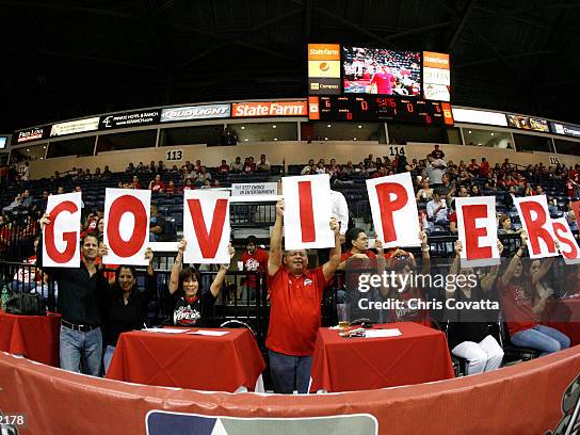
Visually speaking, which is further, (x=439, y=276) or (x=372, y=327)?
(x=439, y=276)

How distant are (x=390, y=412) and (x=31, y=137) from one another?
26.3 metres

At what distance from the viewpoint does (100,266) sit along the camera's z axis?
13.7 ft

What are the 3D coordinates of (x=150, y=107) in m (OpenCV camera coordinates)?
(-7.60, -6.02, 21.39)

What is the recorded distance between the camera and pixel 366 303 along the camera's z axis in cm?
406

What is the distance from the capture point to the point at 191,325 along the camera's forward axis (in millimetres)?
3434

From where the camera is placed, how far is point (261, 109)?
766 inches

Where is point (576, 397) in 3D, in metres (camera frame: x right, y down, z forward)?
(1.24, 0.78, 1.71)

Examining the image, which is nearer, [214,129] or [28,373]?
[28,373]

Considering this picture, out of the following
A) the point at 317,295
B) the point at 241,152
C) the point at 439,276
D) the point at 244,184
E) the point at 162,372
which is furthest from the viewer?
the point at 241,152

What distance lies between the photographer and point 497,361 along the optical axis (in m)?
3.56

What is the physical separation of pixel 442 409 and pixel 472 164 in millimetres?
18527

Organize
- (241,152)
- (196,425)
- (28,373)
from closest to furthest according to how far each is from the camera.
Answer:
(196,425) → (28,373) → (241,152)

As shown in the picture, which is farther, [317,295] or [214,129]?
[214,129]

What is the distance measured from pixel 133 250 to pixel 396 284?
255 centimetres

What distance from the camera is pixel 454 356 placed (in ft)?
11.9

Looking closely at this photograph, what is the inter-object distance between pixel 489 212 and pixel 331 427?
3.32 metres

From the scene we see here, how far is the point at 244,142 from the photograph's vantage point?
20231mm

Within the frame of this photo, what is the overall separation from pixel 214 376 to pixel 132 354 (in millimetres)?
625

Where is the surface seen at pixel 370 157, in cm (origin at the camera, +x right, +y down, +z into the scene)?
(358, -269, 1755)

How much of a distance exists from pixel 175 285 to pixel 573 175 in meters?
20.3

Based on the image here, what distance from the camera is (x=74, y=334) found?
11.9 feet

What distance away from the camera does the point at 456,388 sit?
4.68 feet
